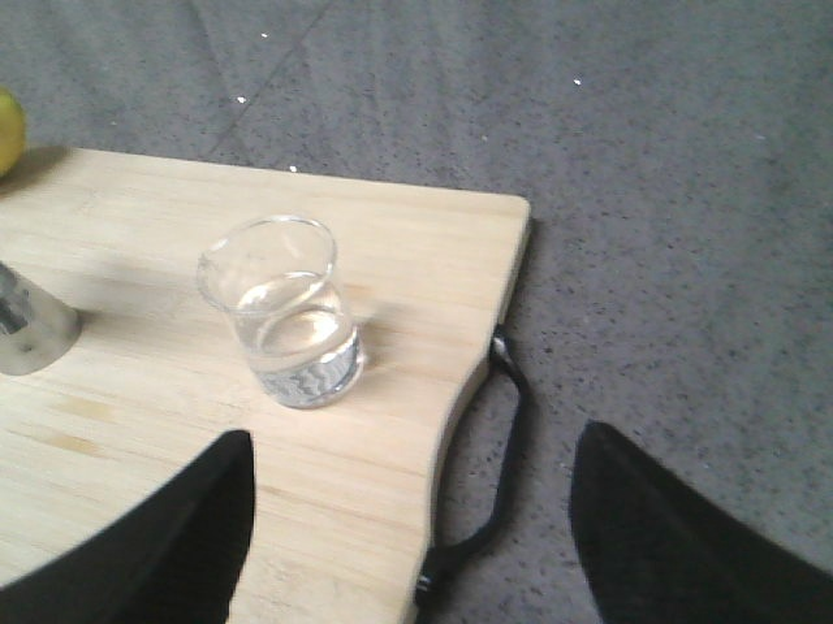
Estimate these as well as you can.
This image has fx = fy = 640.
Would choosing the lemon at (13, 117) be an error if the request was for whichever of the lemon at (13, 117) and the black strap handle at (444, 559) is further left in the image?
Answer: no
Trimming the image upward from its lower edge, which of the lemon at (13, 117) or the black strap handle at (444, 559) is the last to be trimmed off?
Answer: the lemon
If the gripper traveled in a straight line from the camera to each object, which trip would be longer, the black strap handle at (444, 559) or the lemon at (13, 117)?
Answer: the lemon
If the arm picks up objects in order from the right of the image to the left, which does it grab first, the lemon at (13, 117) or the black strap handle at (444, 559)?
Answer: the black strap handle
